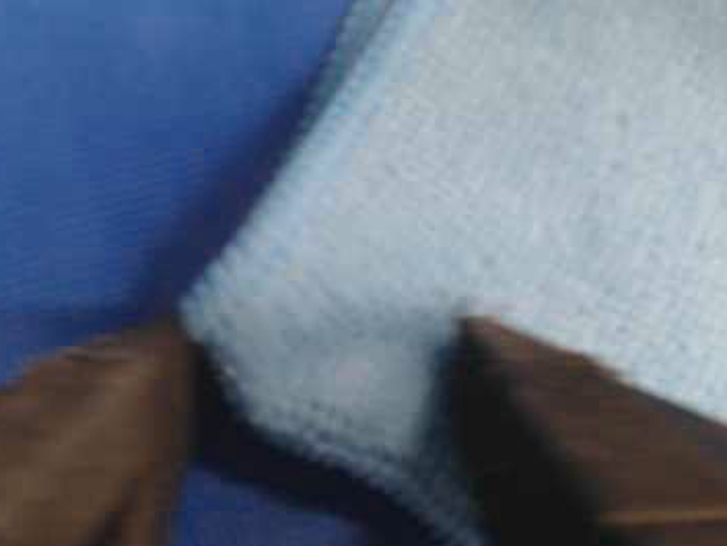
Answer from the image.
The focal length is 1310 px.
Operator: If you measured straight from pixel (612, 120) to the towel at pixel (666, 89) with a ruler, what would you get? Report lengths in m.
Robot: approx. 0.009 m
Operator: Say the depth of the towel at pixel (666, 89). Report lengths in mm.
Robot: approx. 179 mm
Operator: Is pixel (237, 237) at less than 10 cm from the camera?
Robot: no
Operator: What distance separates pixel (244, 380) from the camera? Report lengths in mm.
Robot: approx. 153 mm
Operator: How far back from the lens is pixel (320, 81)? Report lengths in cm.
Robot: approx. 18.2 cm
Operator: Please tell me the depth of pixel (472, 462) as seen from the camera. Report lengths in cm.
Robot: approx. 15.0 cm
